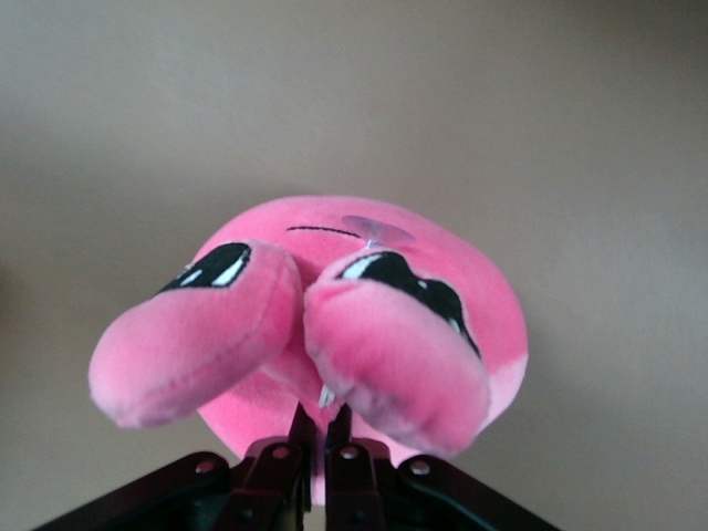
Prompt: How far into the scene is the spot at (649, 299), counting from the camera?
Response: 0.296 m

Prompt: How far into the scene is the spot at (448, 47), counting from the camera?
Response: 0.281 m

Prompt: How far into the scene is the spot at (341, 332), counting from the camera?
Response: 0.134 m

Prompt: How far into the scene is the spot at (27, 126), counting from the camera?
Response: 0.300 m

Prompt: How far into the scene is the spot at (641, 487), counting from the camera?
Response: 0.313 m

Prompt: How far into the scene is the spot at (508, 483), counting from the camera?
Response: 0.318 m

